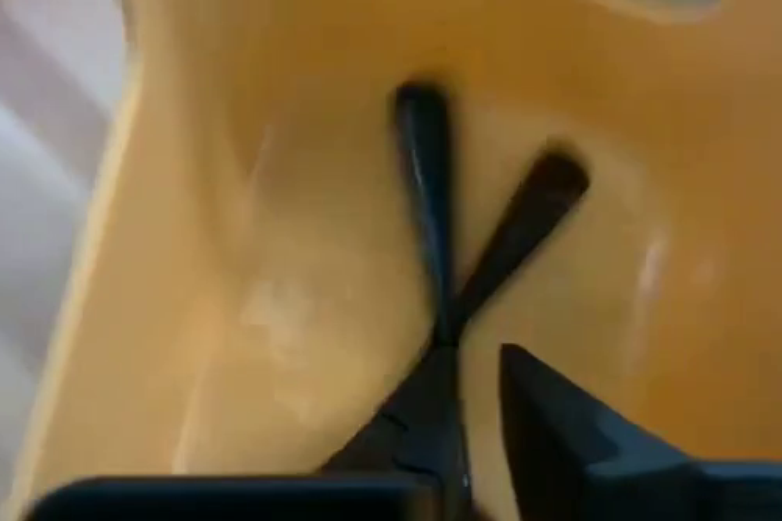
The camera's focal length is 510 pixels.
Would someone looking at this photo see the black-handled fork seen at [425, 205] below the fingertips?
No.
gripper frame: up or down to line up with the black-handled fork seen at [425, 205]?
Up.
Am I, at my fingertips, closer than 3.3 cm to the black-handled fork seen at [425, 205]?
No.
